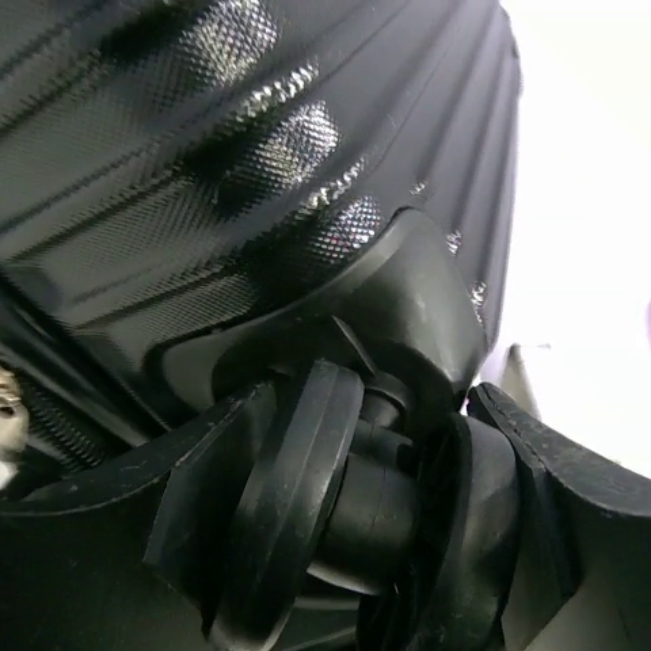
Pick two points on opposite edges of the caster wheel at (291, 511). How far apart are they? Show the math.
True span ≈ 1.3 cm
Opposite edges: (243, 493), (322, 524)
Span in pixels = sqrt((322 - 243)^2 + (524 - 493)^2) = 85 px
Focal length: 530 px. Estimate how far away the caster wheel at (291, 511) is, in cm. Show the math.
Distance = focal length * true span / span in pixels = 530 * 1.3 / 85 = 8.1 cm
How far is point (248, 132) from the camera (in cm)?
10.0
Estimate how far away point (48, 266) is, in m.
0.120
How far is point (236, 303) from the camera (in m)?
0.114
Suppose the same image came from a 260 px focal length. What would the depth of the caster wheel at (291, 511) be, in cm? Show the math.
Distance = focal length * true span / span in pixels = 260 * 1.3 / 85 = 4.0 cm
